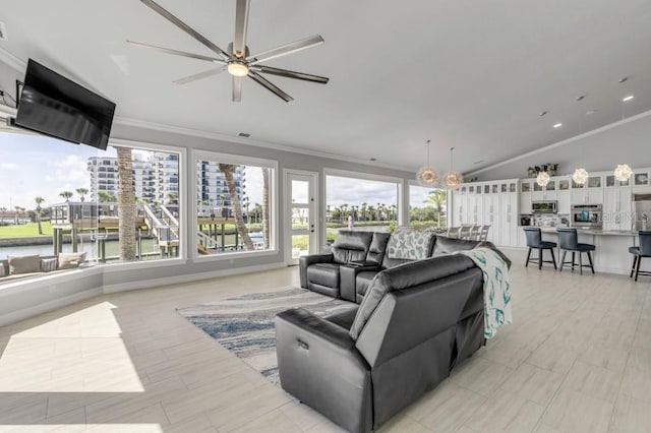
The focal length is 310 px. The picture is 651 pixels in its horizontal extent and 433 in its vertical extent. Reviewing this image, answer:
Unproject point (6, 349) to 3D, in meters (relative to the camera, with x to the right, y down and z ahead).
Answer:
(-2.90, 1.21, 2.80)

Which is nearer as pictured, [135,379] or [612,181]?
[135,379]

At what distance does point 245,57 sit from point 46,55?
2405mm

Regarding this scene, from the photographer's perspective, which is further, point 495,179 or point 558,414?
point 495,179

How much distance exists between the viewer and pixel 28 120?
3.16 metres

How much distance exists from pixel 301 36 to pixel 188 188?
3.37 m

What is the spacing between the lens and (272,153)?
6.48 m

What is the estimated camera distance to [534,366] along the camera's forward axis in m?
2.49

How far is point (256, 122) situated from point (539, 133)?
22.2 ft

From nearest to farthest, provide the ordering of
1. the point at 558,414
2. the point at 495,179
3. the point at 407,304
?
the point at 407,304 < the point at 558,414 < the point at 495,179

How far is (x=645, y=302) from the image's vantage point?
13.8ft

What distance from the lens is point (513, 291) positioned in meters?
4.83

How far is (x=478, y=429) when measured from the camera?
1771mm

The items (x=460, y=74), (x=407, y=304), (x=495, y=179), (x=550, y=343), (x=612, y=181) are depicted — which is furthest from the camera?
(x=495, y=179)

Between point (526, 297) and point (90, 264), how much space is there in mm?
6433

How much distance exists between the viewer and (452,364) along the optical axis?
2.29m

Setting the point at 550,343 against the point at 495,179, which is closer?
the point at 550,343

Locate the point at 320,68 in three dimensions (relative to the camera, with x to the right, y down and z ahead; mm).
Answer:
(-57, -1854, 3855)

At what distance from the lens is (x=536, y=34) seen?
362 centimetres

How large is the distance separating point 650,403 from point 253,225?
19.1 feet

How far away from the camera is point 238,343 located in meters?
2.93

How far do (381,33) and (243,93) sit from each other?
210cm

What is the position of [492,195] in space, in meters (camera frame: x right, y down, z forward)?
(5.01, -0.62, 9.22)
